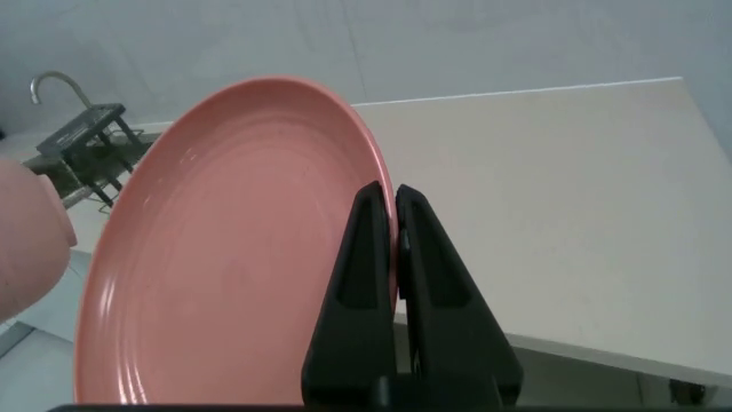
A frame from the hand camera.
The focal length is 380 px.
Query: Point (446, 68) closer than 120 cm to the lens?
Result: Yep
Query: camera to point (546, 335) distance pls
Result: The depth is 33.3 cm.
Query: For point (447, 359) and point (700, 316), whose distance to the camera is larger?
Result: Point (700, 316) is the more distant one.
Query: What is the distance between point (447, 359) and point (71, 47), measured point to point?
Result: The distance is about 157.6 cm.
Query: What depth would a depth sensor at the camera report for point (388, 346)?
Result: That's 7.1 cm.
